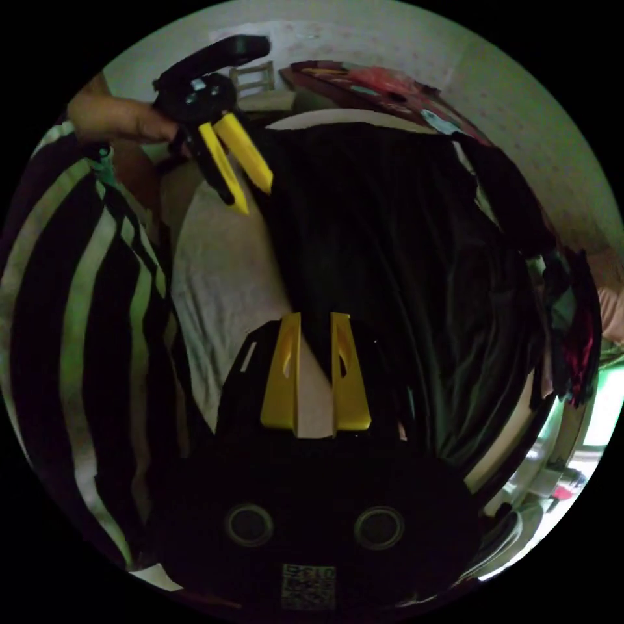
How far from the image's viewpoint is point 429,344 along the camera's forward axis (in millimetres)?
227

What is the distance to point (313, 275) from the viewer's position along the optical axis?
0.230 metres

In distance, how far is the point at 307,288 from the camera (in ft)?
0.758

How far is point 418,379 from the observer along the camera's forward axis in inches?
8.61
